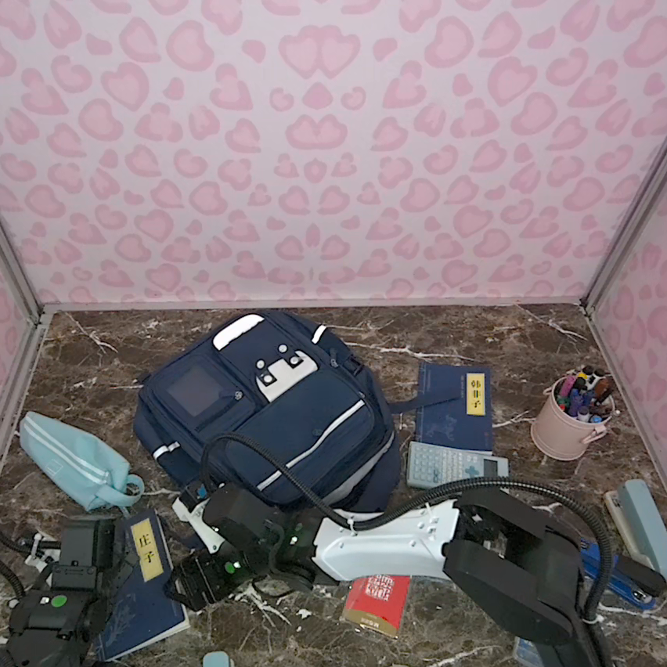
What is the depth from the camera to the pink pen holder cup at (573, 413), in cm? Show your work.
Opposite edges: (537, 449), (609, 377)
True size ≈ 16.5 cm
Apparent size = √((609 − 537)² + (449 − 377)²) = 102 px
Focal length ≈ 590 px
Distance from the camera = focal length × true size / apparent size = 590 × 16.5 / 102 = 95.4 cm
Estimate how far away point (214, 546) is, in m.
0.769
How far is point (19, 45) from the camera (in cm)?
87.2
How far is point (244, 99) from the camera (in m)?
0.941
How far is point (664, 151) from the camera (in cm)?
98.9
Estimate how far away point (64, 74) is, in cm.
90.6
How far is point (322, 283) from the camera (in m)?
1.238
